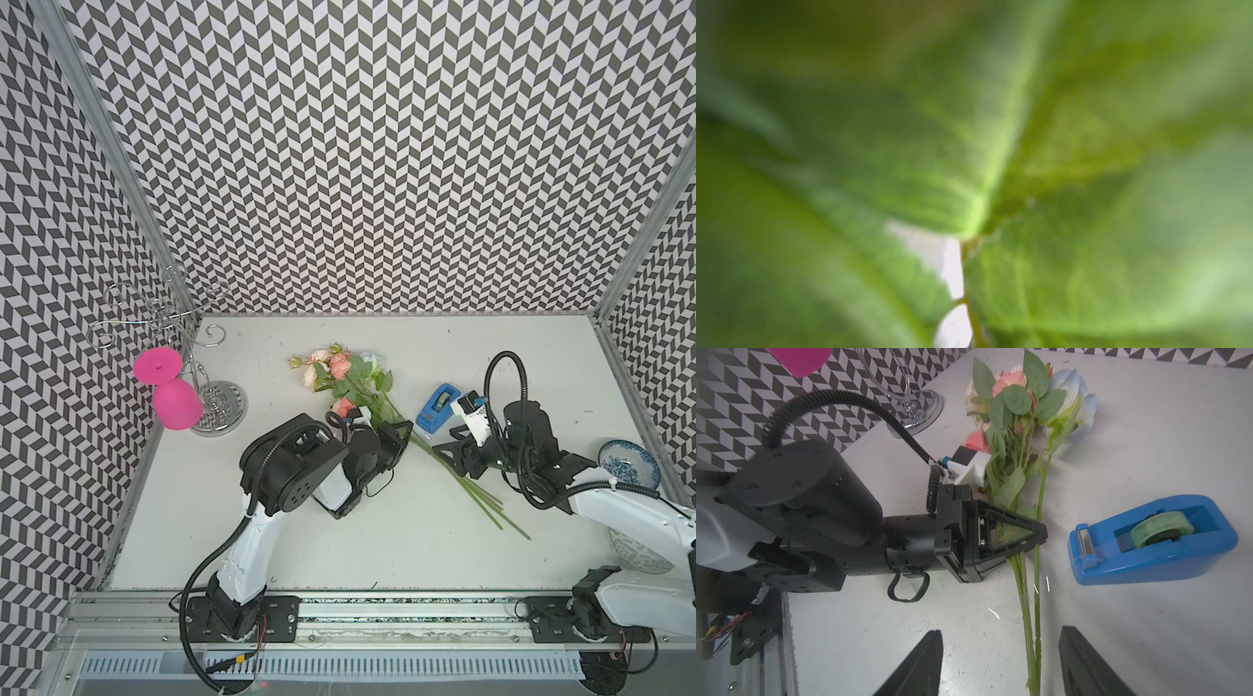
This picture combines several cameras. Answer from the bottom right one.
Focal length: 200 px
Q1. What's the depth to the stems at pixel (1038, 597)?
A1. 19.8 cm.

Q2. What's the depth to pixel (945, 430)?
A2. 41.4 cm.

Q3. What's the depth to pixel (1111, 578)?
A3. 17.7 cm.

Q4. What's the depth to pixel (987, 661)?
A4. 18.9 cm.

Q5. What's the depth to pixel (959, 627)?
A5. 21.1 cm.

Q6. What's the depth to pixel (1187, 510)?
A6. 16.5 cm.

